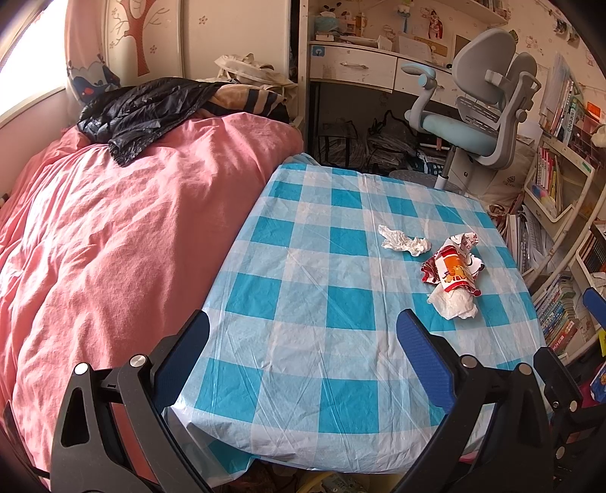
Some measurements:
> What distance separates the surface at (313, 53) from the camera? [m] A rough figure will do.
Roughly 0.78 m.
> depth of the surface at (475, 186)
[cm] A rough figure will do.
Roughly 84 cm.
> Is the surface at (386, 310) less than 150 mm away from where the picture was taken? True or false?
False.
